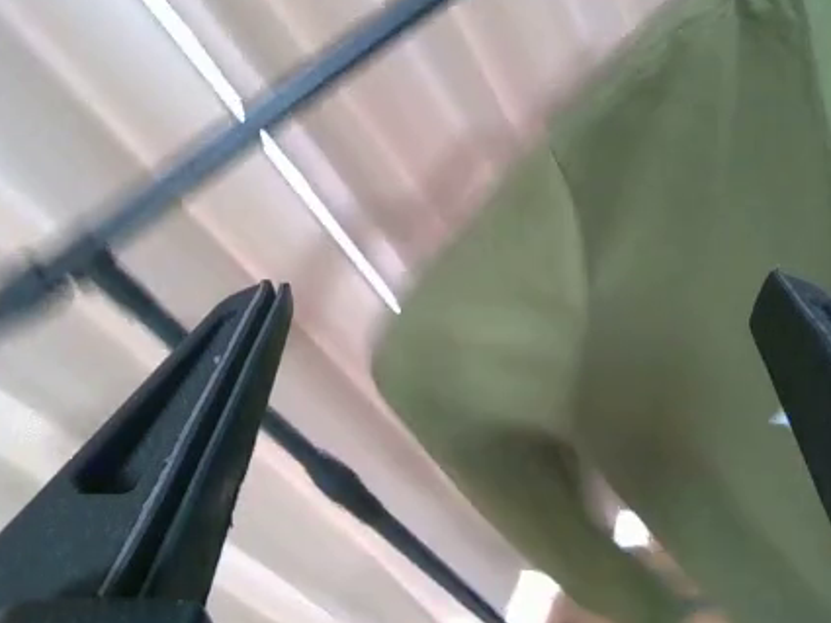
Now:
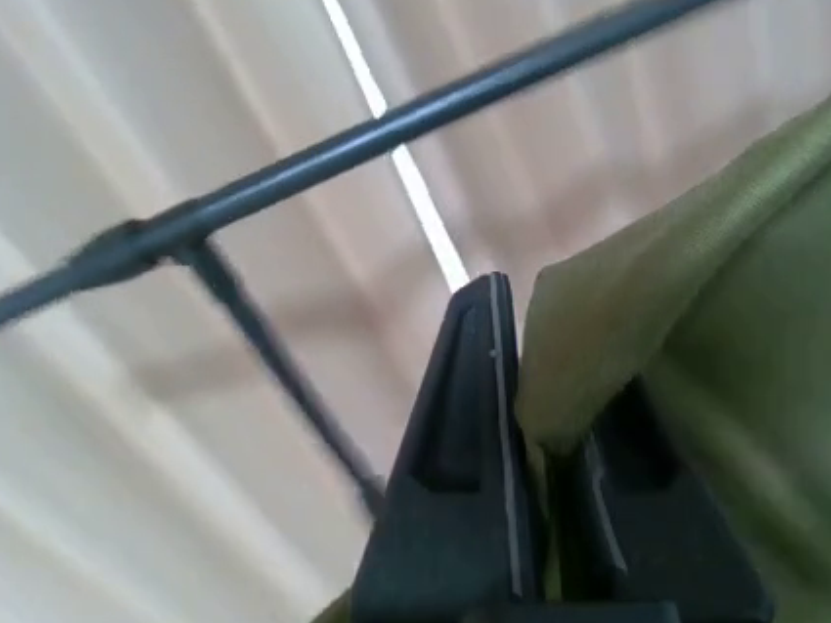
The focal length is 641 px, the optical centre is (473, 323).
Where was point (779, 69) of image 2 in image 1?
[596, 12]
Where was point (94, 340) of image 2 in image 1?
[19, 406]
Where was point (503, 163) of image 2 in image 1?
[374, 147]
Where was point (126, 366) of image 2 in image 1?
[58, 424]
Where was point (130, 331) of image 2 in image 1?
[53, 388]
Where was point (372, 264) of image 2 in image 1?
[275, 264]
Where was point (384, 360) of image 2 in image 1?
[311, 360]
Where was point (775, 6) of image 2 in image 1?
out of view
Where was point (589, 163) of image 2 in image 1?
[452, 131]
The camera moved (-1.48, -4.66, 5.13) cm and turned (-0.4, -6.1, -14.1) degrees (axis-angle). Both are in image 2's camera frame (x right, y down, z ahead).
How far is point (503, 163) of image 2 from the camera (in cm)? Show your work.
Match in image 1: (374, 147)
Lens distortion: small
With the camera's turn undone = (374, 147) rotated by (0.4, 6.1, 14.1) degrees = (488, 133)
Parallax in y = 133 - 163 = -30 px
Pixels from centre = 133 - 323 = -190 px
Depth = (focal length × move down - pixels from centre × move ahead) / parallax = (641 × (-4.66) - (-190) × 5.13) / (-30) = (-2987.06 - (-974.7)) / (-30) = -2012.36 / (-30) = 67.1 cm
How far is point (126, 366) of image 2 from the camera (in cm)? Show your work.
Match in image 1: (58, 424)
Lens distortion: small
With the camera's turn undone = (58, 424) rotated by (0.4, 6.1, 14.1) degrees = (138, 324)
Parallax in y = 324 - 366 = -42 px
Pixels from centre = 324 - 323 = 1 px
Depth = (focal length × move down - pixels from centre × move ahead) / parallax = (641 × (-4.66) - 1 × 5.13) / (-42) = (-2987.06 - 5.13) / (-42) = -2992.19 / (-42) = 71.2 cm
